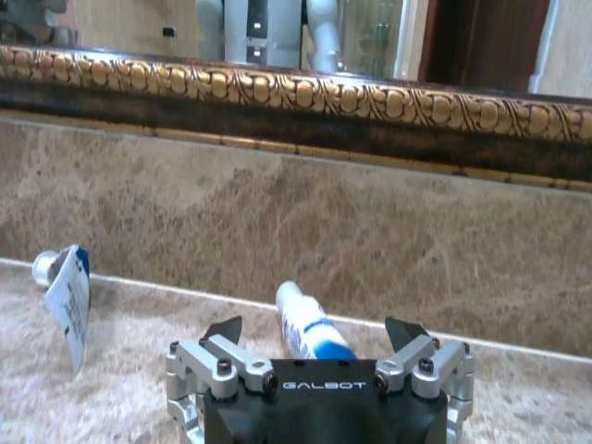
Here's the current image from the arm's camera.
> Identify the one closer to the camera: the surface at (330, 285) or the flat white packet located at (67, 294).
the flat white packet located at (67, 294)
> How far back is the surface at (563, 43) relative to the surface at (207, 181), as seen by the camera (inches)? Roughly is fine.
approx. 8 inches
> what is distance of the tube located at (303, 323) to the camera
Give it in inches. Roughly is fine.
approx. 10 inches
> How far does the surface at (474, 265) sit from the surface at (330, 285) (inches)? Roughly is fine.
approx. 5 inches
